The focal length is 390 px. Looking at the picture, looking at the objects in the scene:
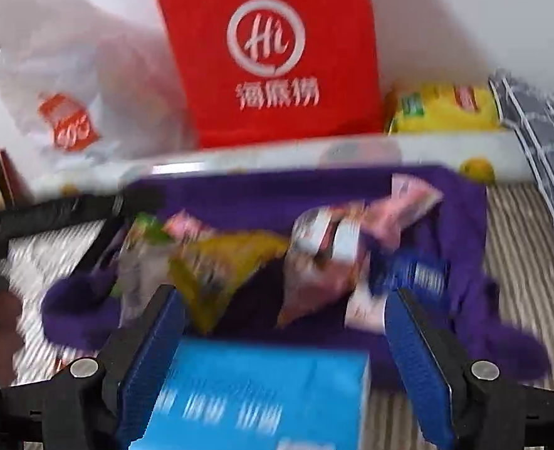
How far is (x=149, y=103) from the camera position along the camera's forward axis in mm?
451

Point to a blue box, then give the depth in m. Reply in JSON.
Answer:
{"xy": [259, 426], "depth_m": 0.166}

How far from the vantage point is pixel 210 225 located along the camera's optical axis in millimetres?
383

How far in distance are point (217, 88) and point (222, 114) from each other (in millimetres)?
33

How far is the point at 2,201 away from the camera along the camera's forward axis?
737 mm

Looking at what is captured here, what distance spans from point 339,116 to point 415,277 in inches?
8.52

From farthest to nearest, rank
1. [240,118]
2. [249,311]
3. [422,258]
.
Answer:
[240,118] > [249,311] > [422,258]

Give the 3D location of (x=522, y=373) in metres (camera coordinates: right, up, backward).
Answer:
(0.155, -0.098, -0.197)

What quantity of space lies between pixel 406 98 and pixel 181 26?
10.72 inches

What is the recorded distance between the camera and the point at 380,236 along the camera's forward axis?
1.021ft

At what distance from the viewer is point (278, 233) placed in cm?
35.7

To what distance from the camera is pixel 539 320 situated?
0.230 meters

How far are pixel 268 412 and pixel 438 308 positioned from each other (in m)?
0.135

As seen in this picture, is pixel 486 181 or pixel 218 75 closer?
pixel 486 181

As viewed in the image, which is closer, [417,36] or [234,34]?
[234,34]

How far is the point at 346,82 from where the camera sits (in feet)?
1.228

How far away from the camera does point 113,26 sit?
0.411m

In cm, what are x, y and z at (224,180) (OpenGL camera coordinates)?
(-5.5, 4.5, -39.6)
